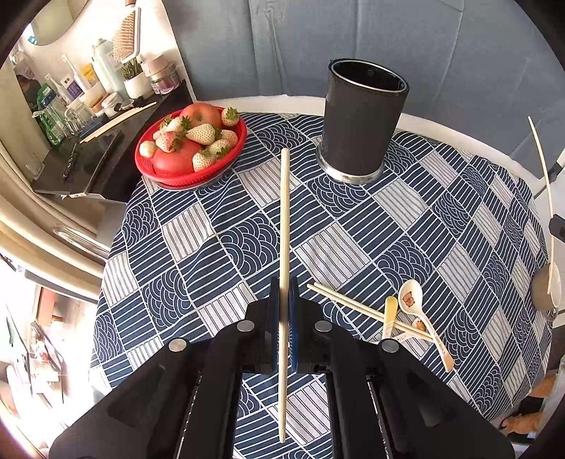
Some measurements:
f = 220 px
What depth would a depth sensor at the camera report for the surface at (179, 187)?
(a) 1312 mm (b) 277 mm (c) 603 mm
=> b
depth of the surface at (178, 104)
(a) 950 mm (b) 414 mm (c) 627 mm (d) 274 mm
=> b
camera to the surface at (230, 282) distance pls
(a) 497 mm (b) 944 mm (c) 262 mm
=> c
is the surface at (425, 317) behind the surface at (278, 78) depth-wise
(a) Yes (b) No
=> b
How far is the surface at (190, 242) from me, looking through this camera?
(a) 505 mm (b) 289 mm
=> b
